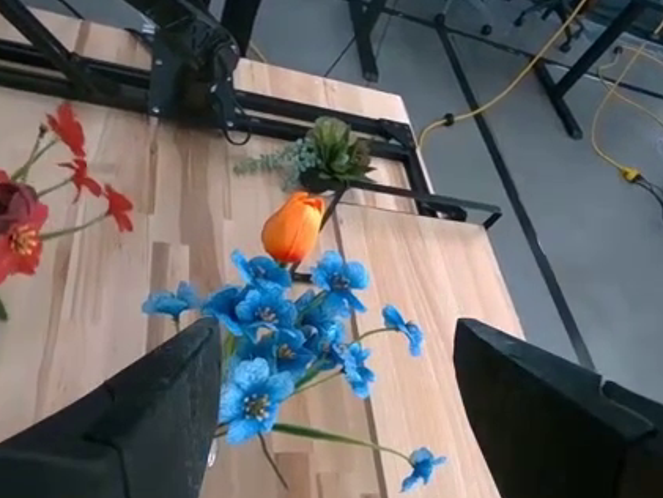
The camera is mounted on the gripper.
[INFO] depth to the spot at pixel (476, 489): 17 inches
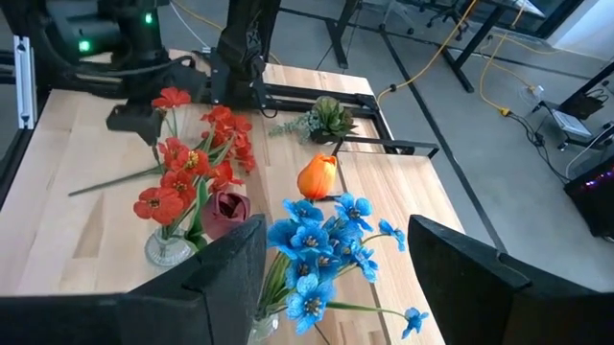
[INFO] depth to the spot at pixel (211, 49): 31 inches
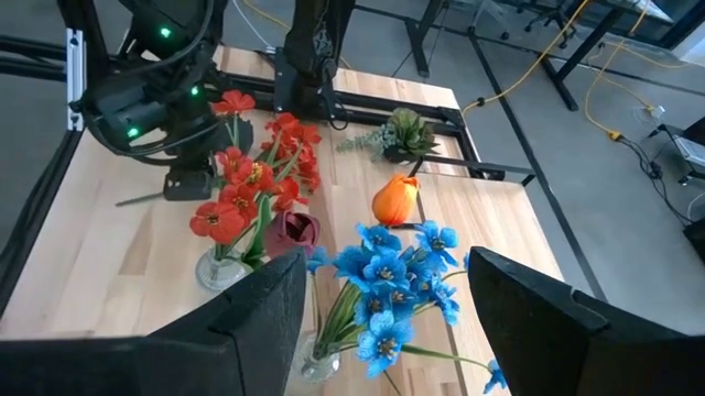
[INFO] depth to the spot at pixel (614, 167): 104 inches
